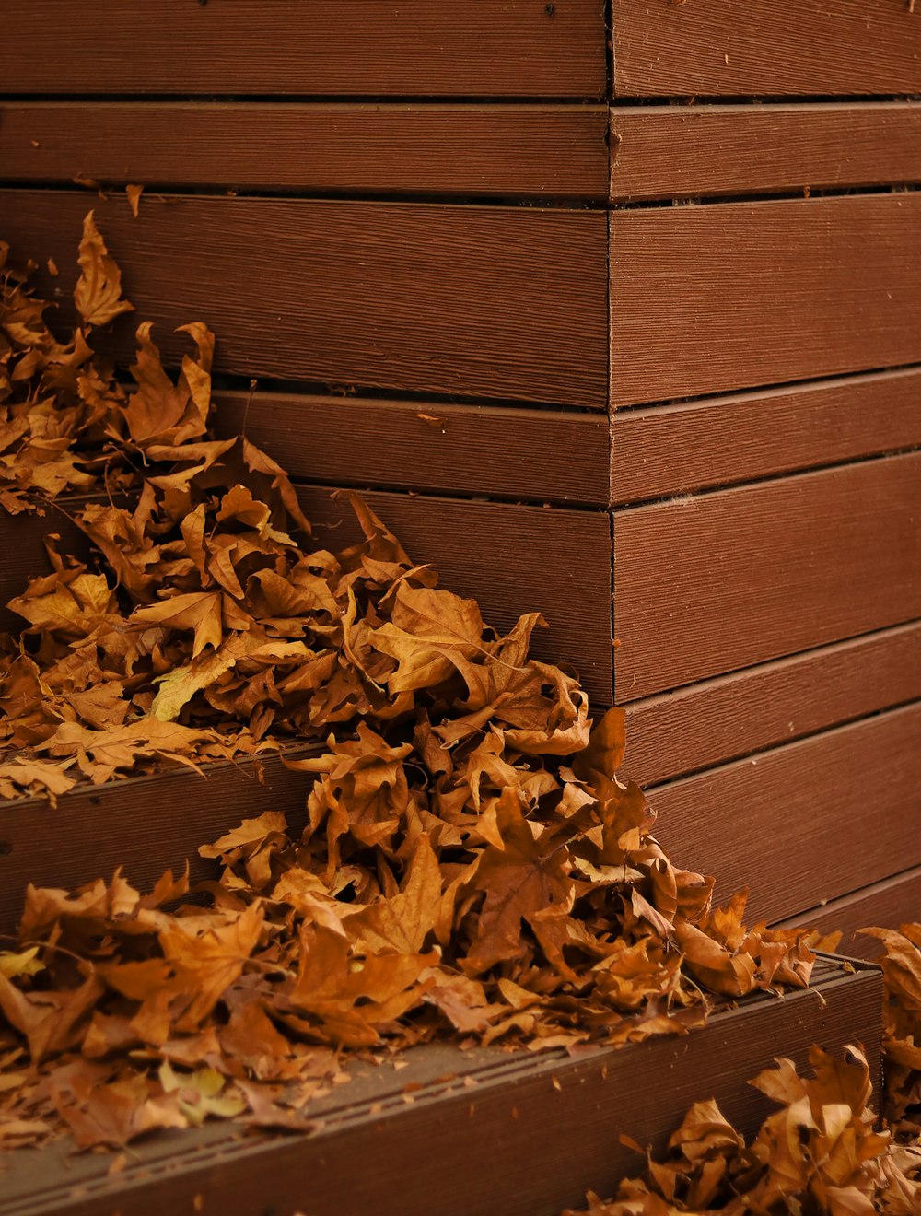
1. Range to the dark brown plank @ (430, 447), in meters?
1.567 m
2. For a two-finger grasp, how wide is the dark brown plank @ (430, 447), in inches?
2.5 in
